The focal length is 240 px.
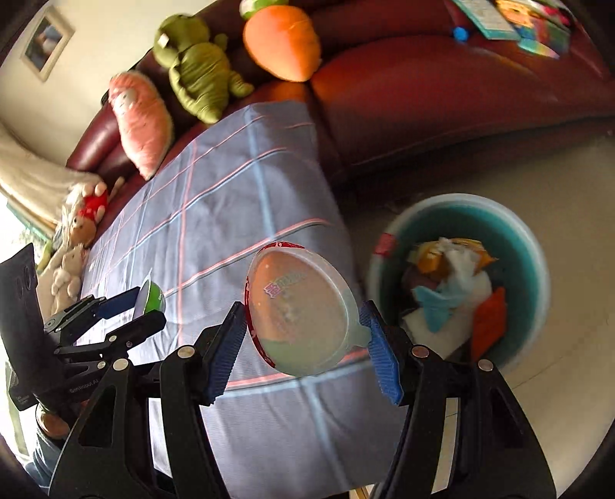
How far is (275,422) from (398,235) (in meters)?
0.25

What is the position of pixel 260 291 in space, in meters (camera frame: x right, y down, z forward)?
(-0.022, 0.022, 0.119)

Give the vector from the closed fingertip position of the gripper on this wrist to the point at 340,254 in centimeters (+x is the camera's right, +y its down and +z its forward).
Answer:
(3.8, -2.9, 12.4)

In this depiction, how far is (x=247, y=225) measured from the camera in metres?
0.30

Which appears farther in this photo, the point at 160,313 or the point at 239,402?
the point at 239,402

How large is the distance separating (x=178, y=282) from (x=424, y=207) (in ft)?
1.16

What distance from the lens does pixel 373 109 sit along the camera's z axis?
0.43 m

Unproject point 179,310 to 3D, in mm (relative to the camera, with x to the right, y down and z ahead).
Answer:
(-171, 87, 287)

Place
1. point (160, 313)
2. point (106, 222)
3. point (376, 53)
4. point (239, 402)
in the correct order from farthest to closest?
point (106, 222) → point (376, 53) → point (239, 402) → point (160, 313)

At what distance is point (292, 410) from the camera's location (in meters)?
0.17

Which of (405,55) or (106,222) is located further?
(106,222)

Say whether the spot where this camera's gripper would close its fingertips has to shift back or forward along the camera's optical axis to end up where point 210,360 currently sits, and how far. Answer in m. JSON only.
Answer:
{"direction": "back", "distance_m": 0.060}

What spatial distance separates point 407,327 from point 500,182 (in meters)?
0.75

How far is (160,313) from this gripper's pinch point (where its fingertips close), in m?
0.11

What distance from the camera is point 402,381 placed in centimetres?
6.1

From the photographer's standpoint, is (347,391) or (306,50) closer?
(347,391)

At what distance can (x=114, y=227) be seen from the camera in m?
0.59

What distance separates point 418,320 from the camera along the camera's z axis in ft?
0.86

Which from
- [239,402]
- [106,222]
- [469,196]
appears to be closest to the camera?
[239,402]

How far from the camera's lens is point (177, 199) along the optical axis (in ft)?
1.40

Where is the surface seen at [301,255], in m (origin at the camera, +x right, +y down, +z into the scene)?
(-0.001, 0.004, 0.123)

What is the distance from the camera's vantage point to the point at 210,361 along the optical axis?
0.227 feet

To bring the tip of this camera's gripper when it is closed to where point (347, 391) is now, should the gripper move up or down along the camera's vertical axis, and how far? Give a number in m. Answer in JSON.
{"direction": "down", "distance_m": 0.081}

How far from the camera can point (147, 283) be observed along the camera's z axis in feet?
0.54

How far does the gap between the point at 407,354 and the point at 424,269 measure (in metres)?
0.22

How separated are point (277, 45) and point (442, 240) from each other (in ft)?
2.50

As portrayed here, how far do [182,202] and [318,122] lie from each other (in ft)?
1.11
